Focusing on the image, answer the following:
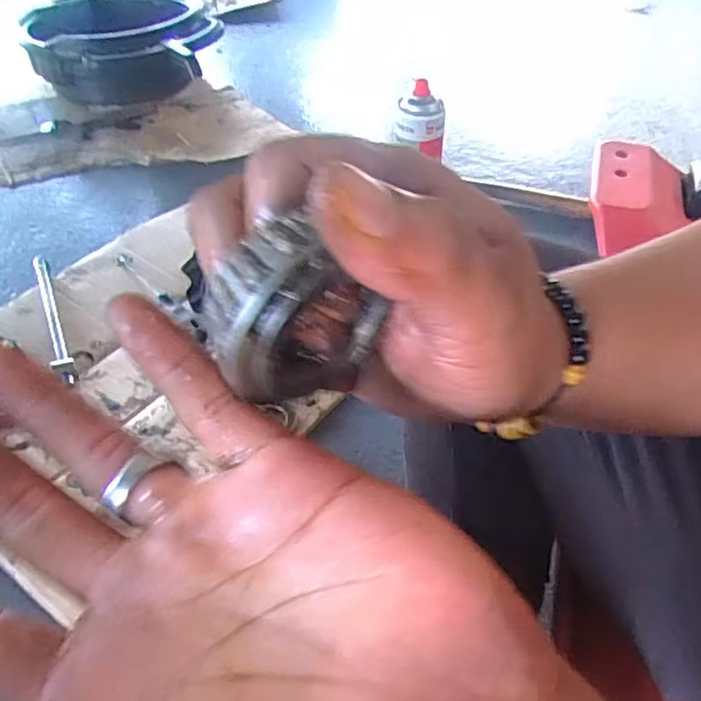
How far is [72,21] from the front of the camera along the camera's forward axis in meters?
1.358

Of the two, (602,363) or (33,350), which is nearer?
(602,363)

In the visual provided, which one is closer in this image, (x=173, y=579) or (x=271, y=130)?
(x=173, y=579)

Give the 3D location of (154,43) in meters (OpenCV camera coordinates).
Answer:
(-0.361, -0.566, 1.172)

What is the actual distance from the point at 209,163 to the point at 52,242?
11.13 inches

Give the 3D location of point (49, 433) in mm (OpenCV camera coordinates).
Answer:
(-77, 21, 161)

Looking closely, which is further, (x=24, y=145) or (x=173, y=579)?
(x=24, y=145)

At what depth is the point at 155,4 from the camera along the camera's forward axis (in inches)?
55.21

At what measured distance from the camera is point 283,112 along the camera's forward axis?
1242 millimetres

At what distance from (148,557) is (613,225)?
795 mm

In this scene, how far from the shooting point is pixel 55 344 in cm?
76.6

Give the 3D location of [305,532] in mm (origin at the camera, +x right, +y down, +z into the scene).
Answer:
(-10, 42, 143)

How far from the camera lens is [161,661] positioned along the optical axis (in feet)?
0.432

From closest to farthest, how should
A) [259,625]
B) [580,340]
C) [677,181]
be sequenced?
[259,625] → [580,340] → [677,181]

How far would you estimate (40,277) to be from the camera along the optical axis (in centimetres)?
84.7

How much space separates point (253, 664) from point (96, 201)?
1.043 metres

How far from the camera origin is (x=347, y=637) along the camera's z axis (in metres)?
0.129

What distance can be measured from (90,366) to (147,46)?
2.340 feet

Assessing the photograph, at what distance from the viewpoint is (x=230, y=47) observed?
4.966ft

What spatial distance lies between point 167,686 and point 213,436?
0.182 feet

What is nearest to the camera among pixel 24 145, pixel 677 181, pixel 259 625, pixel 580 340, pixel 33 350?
pixel 259 625

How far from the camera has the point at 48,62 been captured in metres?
1.228

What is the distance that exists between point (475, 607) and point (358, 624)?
2.5 cm
